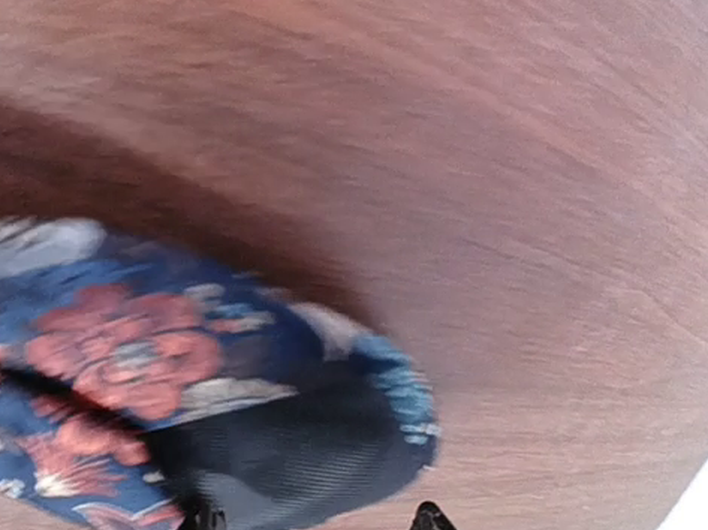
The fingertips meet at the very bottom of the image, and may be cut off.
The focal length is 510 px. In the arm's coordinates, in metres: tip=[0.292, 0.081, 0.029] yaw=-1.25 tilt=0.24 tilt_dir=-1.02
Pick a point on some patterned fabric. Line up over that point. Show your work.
Patterned fabric: at (50, 363)
Where the gripper would land: (307, 501)
Gap right in the picture ≈ -0.044 m
Gap up in the picture ≈ 0.040 m
Picture right, in the arm's axes = (cos(yaw), sin(yaw)) = (cos(-1.25), sin(-1.25)) = (0.315, -0.949)
Picture up, in the arm's axes = (-sin(yaw), cos(yaw)) = (0.949, 0.315)
Move = gap right * picture right + gap up * picture up = -0.044 * (0.315, -0.949) + 0.040 * (0.949, 0.315) = (0.024, 0.054) m
New position = tip + move = (0.292, 0.081) + (0.024, 0.054) = (0.316, 0.135) m
Length of the move = sqrt(0.024^2 + 0.054^2) = 0.059 m
Already lined up (within 0.02 m)? 0.059 >= 0.02, so no
